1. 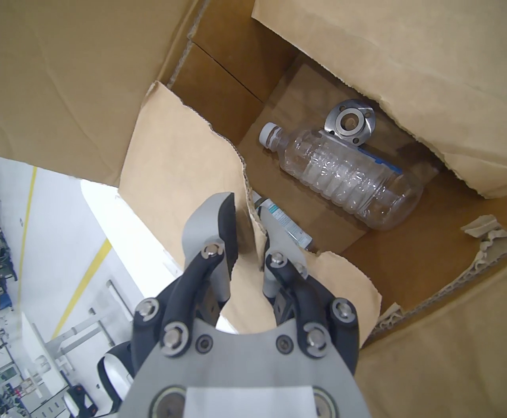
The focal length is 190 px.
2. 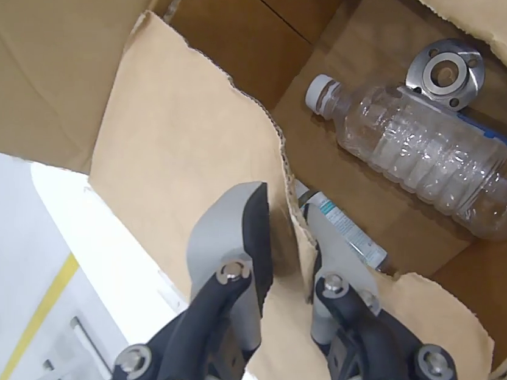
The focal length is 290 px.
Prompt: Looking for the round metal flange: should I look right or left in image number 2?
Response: Right.

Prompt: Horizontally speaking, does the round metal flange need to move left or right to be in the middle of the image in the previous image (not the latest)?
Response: Left.

